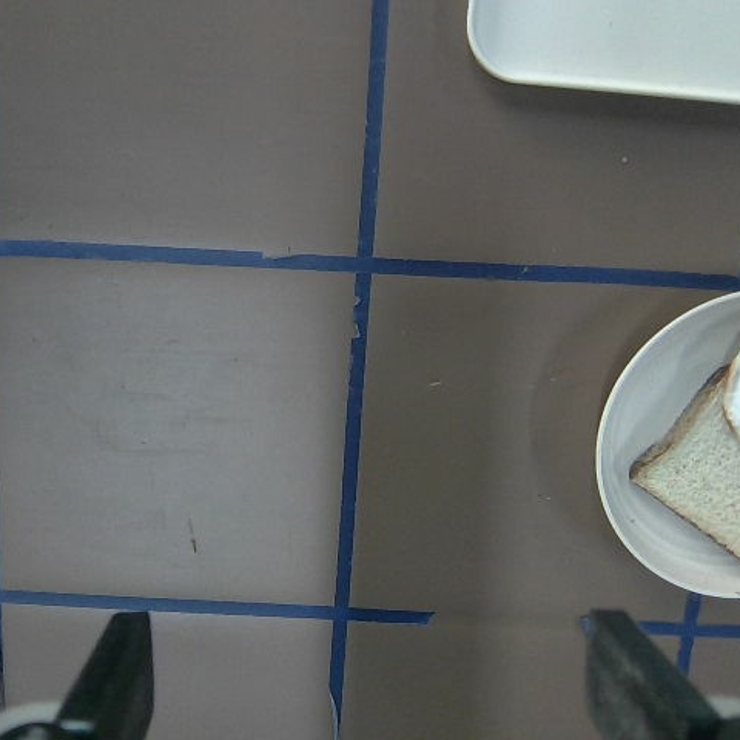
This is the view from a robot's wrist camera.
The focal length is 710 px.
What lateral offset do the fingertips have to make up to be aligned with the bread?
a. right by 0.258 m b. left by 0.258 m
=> a
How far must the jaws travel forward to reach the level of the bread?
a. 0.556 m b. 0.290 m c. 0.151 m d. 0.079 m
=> b
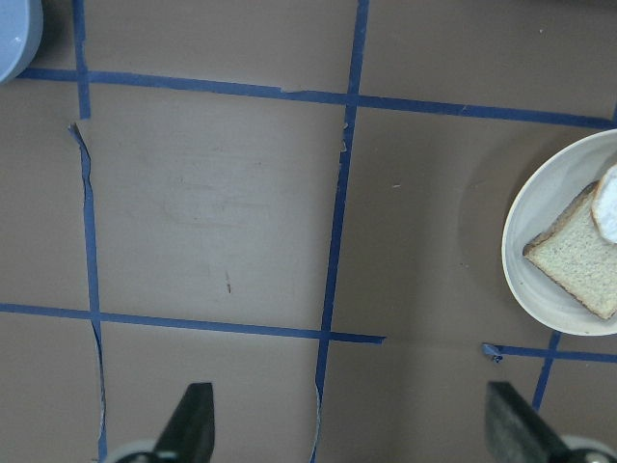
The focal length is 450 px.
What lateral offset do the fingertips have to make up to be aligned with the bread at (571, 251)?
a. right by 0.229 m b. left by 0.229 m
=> a
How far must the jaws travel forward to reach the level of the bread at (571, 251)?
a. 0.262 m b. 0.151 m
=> a
